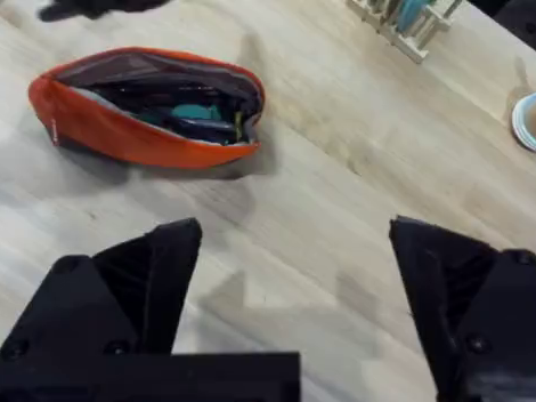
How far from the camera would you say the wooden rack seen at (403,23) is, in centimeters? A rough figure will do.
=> The camera is 51 centimeters from the wooden rack seen at (403,23).
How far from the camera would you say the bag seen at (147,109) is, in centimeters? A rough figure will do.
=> The camera is 44 centimeters from the bag seen at (147,109).
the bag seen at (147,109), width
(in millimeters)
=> It measures about 113 millimeters.
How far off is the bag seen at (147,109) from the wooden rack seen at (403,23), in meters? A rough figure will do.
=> roughly 0.32 meters
